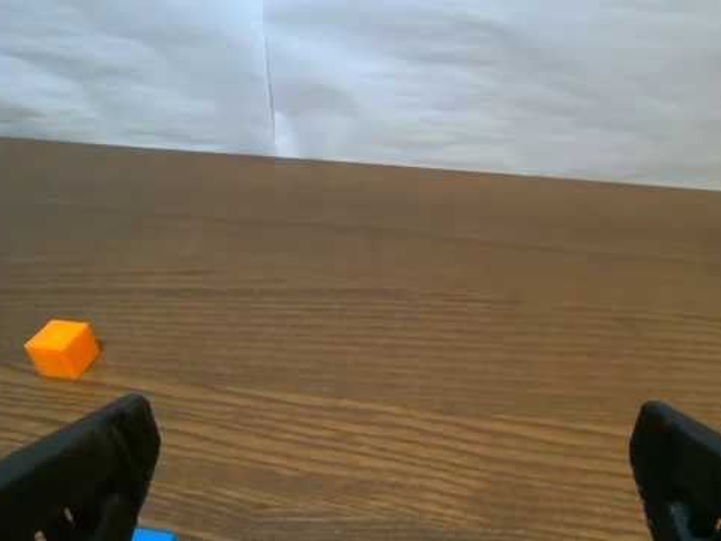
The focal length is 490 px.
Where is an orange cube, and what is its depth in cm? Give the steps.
Position in the image: (62, 346)
Endpoints: (40, 373), (87, 326)
Span in the image = √((87 - 40)² + (373 - 326)²) = 66 px
Real span ≈ 4.1 cm
Depth = focal length × real span / span in the image = 490 × 4.1 / 66 = 30.4 cm
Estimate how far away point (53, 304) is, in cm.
38.4
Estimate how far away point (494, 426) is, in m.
0.30
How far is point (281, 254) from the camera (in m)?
0.45
